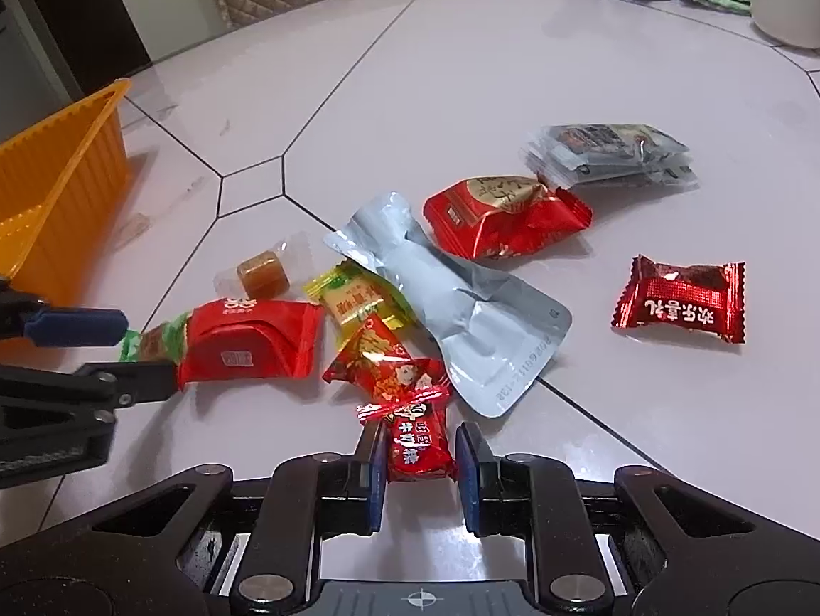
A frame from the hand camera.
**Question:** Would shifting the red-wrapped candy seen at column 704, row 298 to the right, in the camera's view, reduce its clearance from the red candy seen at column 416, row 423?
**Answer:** no

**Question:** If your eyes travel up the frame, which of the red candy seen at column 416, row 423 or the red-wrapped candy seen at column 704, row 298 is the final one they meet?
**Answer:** the red-wrapped candy

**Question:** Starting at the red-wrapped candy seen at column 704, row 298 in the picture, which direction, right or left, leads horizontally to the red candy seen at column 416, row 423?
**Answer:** left

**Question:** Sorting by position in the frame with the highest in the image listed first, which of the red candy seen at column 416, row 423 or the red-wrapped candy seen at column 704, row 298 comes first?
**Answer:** the red-wrapped candy

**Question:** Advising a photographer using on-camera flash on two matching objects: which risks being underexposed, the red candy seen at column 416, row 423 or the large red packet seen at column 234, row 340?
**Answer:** the large red packet

